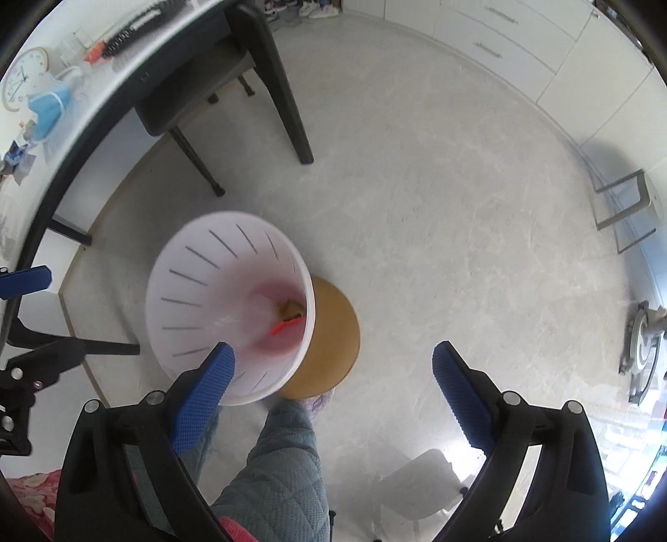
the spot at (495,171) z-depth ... 876 millimeters.
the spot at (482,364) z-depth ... 745 millimeters.
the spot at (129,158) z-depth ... 906 millimeters.
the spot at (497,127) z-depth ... 924 millimeters.
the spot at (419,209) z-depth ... 858 millimeters.
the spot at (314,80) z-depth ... 1021 millimeters.
